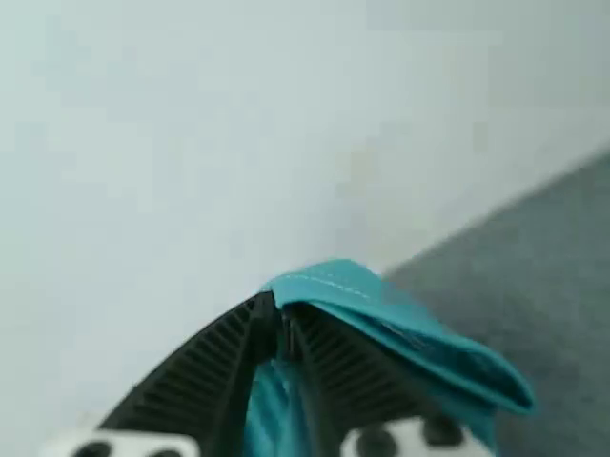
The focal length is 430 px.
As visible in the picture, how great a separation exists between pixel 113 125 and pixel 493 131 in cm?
42.4

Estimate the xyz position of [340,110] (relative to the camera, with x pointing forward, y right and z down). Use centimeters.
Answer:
(45.4, 3.9, -12.5)

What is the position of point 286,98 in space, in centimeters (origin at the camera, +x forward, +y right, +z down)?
(44.3, -1.7, -13.5)

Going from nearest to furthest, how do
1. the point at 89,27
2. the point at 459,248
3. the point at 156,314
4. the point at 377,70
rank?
the point at 89,27, the point at 377,70, the point at 156,314, the point at 459,248

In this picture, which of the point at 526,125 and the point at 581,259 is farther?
the point at 526,125

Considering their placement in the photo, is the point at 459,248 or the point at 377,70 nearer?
the point at 377,70

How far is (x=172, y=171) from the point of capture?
1.485 ft

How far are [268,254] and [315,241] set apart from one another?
0.06 m

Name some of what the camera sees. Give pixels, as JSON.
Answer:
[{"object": "teal shirt", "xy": [405, 327]}]

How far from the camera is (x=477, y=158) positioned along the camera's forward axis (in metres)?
0.53

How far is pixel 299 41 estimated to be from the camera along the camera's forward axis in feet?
1.39

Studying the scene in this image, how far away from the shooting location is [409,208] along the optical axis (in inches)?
21.39

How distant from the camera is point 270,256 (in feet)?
1.70

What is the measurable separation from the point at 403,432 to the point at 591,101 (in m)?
0.60

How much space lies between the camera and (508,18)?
0.44m

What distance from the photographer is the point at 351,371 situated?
96 mm

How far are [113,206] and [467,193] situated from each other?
1.385ft

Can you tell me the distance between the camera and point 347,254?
0.55 meters
